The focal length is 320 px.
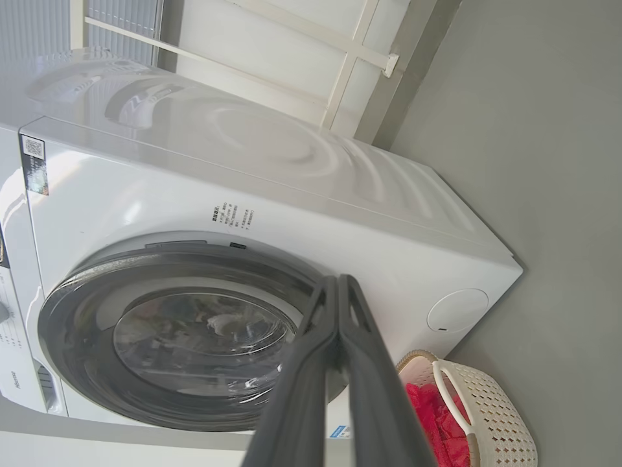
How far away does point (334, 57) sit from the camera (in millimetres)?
1001

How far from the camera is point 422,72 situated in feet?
2.974

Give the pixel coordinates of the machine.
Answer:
(301,194)

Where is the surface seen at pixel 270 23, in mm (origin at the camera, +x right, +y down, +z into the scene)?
(-122, -632, 951)

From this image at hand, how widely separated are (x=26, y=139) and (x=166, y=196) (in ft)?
0.433

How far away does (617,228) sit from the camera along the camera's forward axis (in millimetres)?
353

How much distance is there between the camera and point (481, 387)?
0.381 metres

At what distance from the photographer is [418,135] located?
34.42 inches

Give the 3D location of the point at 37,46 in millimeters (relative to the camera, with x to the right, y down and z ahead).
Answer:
(-805, -550, 924)

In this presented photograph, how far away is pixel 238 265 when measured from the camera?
13.81 inches

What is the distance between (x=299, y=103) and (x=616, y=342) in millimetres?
1011

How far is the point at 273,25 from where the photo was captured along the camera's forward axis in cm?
95.3

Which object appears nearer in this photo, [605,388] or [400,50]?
[605,388]

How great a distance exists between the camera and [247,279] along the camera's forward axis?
361 mm

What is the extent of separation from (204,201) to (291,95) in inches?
32.99

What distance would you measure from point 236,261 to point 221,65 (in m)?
0.866

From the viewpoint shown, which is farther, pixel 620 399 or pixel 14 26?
pixel 14 26
